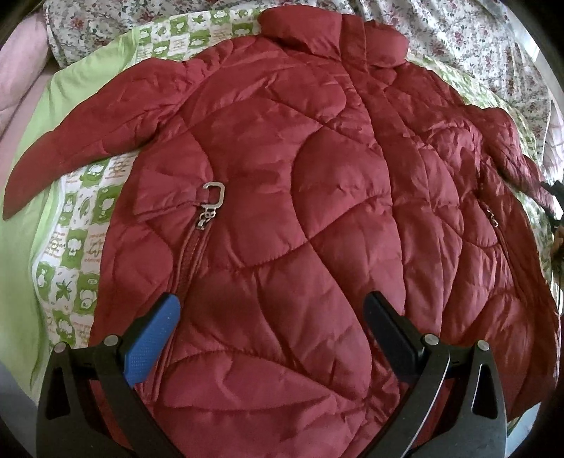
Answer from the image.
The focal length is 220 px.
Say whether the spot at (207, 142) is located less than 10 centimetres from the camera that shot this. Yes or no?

No.

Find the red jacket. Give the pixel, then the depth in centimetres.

(282, 211), 16 centimetres

